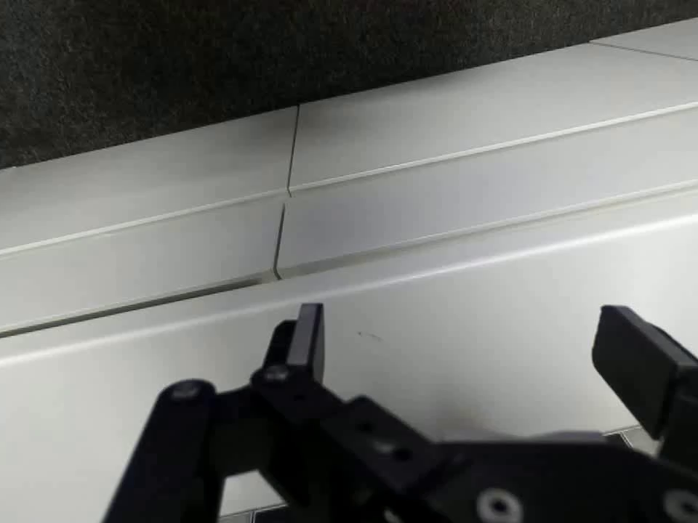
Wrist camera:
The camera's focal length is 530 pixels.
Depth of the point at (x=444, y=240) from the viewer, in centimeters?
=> Depth: 33.9 centimeters.
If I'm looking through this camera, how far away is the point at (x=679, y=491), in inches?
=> About 3.0 inches.
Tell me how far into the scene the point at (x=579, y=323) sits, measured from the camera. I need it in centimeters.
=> Looks like 34.7 centimeters.
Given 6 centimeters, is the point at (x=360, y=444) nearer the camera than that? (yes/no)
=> no
